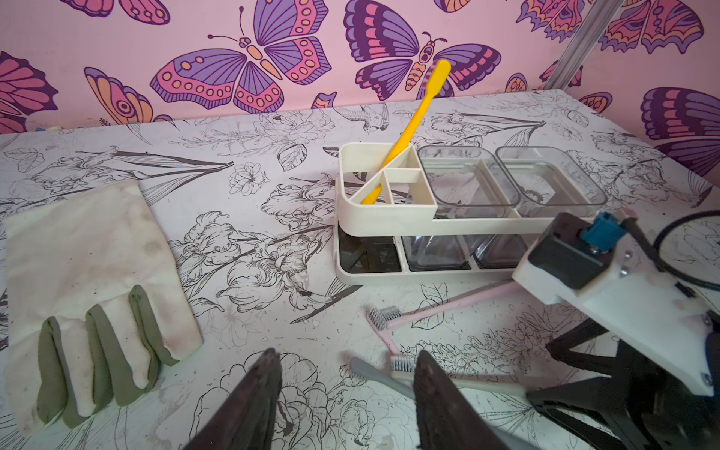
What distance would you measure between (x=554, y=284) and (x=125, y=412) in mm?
315

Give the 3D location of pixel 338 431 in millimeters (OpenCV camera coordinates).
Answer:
(-7, 153, 195)

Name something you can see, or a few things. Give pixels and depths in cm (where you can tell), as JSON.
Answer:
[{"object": "white toothbrush holder", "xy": [389, 210], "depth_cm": 19.0}, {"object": "yellow toothbrush", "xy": [413, 120]}]

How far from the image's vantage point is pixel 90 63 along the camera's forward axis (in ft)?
1.25

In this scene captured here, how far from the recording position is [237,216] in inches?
12.49

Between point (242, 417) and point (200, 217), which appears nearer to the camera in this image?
point (242, 417)

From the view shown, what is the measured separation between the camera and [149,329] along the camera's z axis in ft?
0.71

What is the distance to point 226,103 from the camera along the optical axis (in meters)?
0.47

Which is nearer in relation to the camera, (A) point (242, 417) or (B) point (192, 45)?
(A) point (242, 417)

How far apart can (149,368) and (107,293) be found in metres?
0.08

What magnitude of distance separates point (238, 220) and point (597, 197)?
1.213 feet

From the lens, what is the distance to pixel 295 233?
30.7cm

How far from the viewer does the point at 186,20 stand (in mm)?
379

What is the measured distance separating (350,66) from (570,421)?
54.3 cm

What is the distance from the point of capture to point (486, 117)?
0.52 meters

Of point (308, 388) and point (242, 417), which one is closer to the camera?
point (242, 417)

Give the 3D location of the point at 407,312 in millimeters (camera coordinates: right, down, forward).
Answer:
(60, 87, 257)

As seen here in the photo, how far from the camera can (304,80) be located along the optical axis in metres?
0.48
